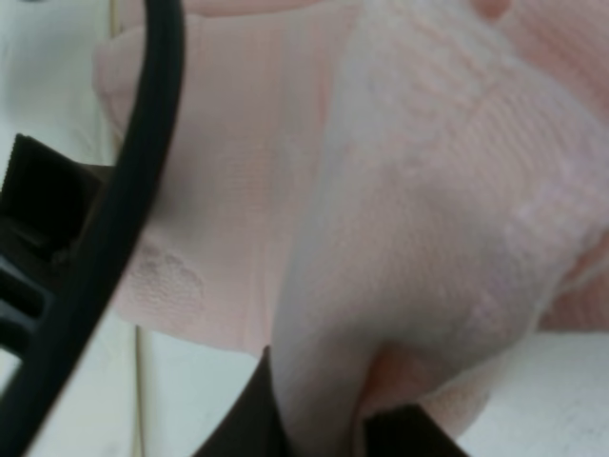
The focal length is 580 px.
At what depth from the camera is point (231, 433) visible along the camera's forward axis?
0.09 metres

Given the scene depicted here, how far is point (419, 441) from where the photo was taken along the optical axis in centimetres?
8.2

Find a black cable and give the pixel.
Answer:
[125,190]

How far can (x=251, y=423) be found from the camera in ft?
0.29

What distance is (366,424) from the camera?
0.293 feet

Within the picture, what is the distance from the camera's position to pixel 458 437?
183mm
